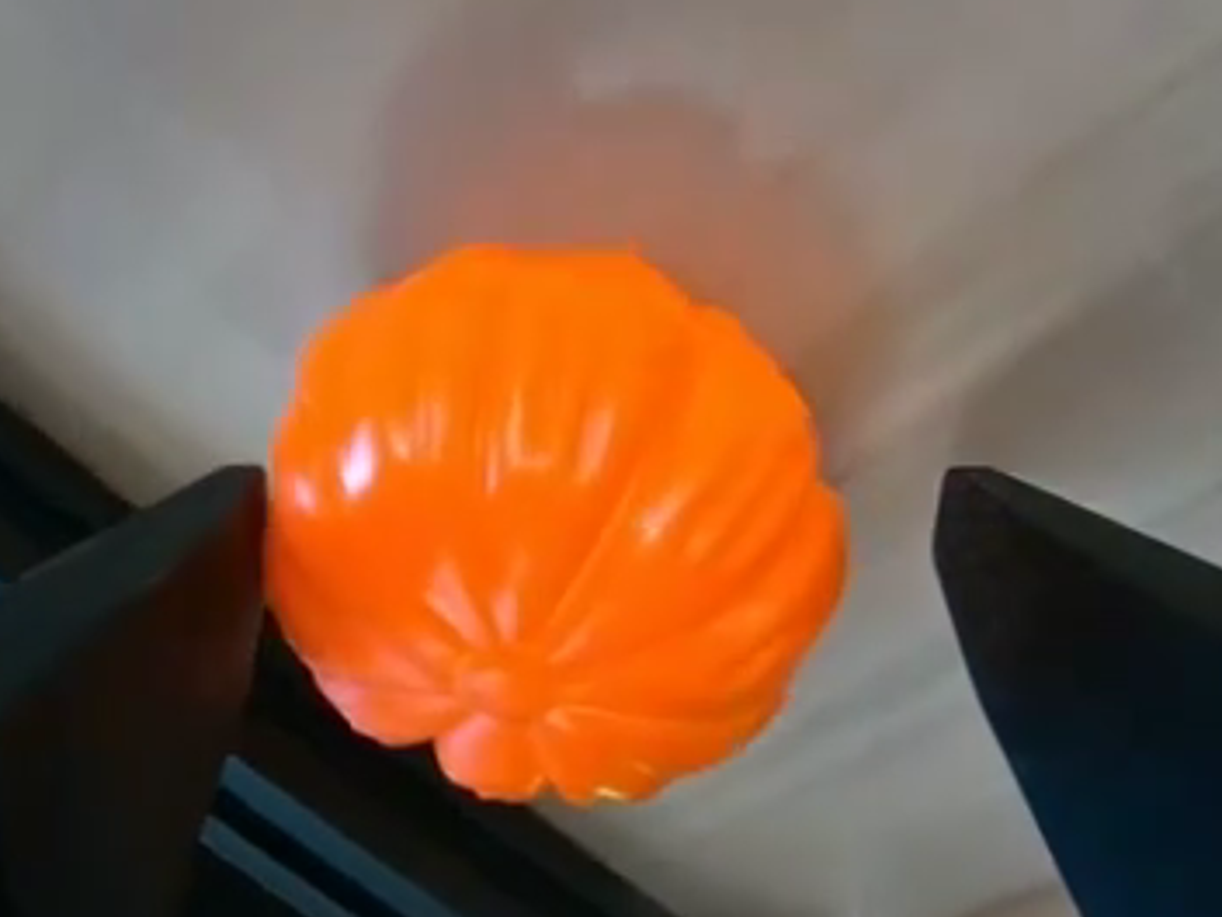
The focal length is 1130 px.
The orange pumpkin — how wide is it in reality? My estimate is 0.044 m.
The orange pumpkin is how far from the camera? The depth is 0.079 m.
